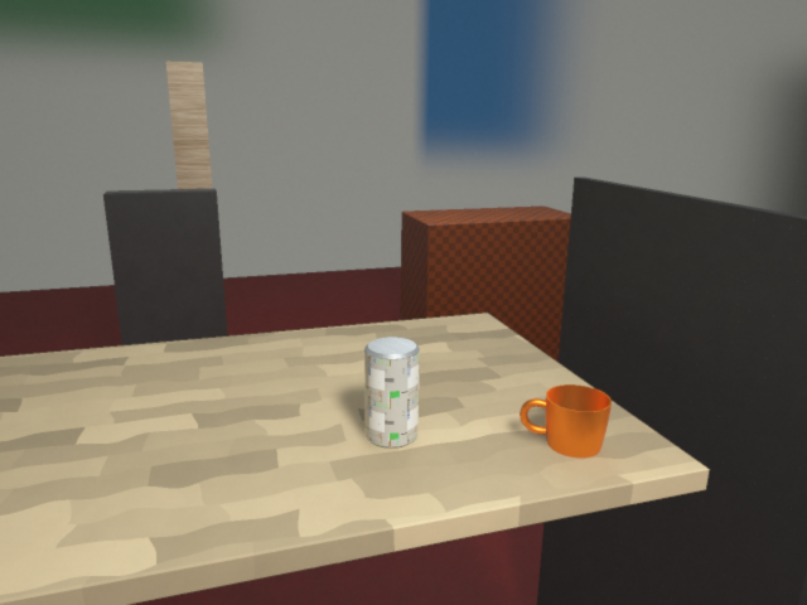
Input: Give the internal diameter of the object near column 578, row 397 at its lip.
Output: About 73 millimetres
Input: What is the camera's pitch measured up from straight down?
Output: About 73 deg
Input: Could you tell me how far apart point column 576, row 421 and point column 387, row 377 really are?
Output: About 224 millimetres
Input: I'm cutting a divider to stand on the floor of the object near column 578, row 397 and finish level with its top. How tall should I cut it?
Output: About 58 millimetres
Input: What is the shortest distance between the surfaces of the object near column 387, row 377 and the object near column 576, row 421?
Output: About 125 millimetres
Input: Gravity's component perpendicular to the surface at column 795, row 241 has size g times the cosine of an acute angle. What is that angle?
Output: About 90 deg
